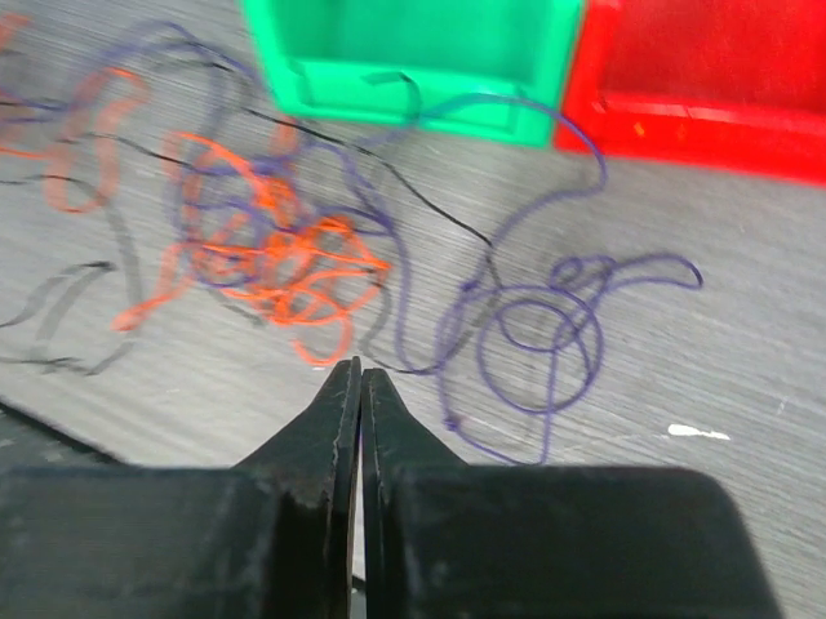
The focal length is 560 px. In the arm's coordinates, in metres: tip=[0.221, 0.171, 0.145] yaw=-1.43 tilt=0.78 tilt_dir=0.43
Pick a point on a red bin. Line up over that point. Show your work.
Red bin: pixel (760, 87)
Going straight down, the gripper lands at: (437, 309)
Error right in the image ≈ 0.132 m
Error up in the image ≈ 0.098 m
Image right, in the arm's axes = (cos(yaw), sin(yaw)) = (cos(-1.43), sin(-1.43)) = (0.140, -0.990)
Image up, in the arm's axes = (-sin(yaw), cos(yaw)) = (0.990, 0.140)
Move = error right × image right + error up × image up = 0.132 × (0.140, -0.990) + 0.098 × (0.990, 0.140) = (0.116, -0.117) m
Goal = tip + move = (0.221, 0.171) + (0.116, -0.117) = (0.337, 0.054) m
Length of the move = √(0.116² + (-0.117)²) = 0.165 m
Already lined up (within 0.02 m)? 0.165 ≥ 0.02, so no
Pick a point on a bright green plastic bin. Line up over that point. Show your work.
Bright green plastic bin: pixel (469, 45)
Going straight down, the gripper lands at: (437, 309)
Error right in the image ≈ 0.012 m
Error up in the image ≈ 0.122 m
Image right, in the arm's axes = (cos(yaw), sin(yaw)) = (cos(-1.43), sin(-1.43)) = (0.140, -0.990)
Image up, in the arm's axes = (-sin(yaw), cos(yaw)) = (0.990, 0.140)
Move = error right × image right + error up × image up = 0.012 × (0.140, -0.990) + 0.122 × (0.990, 0.140) = (0.122, 0.005) m
Goal = tip + move = (0.221, 0.171) + (0.122, 0.005) = (0.343, 0.176) m
Length of the move = √(0.122² + 0.005²) = 0.122 m
Already lined up (within 0.02 m)? 0.122 ≥ 0.02, so no
